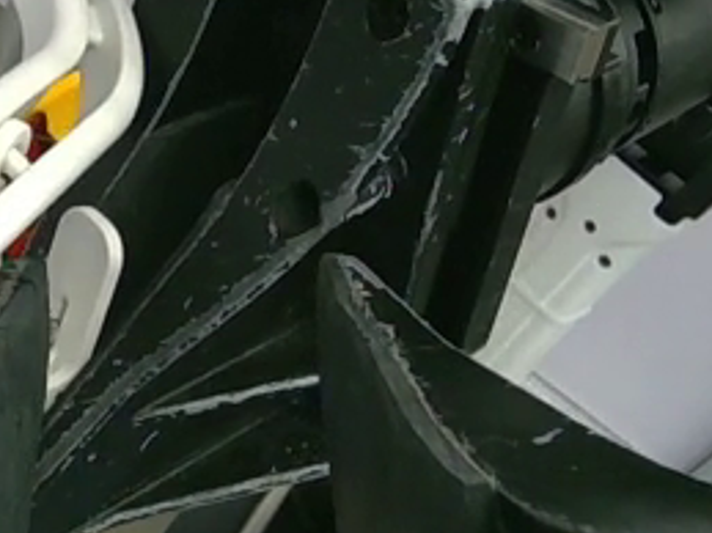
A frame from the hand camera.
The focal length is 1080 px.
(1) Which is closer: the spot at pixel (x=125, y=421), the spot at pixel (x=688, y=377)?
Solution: spot at pixel (x=125, y=421)
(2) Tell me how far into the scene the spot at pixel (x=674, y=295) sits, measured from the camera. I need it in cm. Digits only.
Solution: 93.8
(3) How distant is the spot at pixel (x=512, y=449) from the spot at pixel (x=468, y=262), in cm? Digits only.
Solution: 11.2
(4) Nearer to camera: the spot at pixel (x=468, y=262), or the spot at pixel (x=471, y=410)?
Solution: spot at pixel (x=471, y=410)
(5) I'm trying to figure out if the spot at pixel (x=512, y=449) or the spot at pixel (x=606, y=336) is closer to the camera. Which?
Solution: spot at pixel (x=512, y=449)
